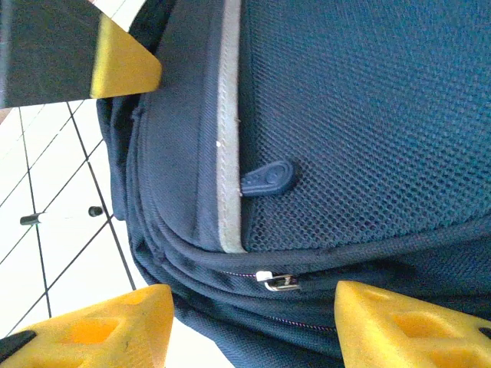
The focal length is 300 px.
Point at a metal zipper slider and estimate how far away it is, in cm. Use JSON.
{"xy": [278, 281], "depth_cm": 11.7}
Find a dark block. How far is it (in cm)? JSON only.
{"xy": [50, 57], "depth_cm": 12.0}
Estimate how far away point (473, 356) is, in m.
0.056
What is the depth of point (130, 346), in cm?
6.4
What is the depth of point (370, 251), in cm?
9.7
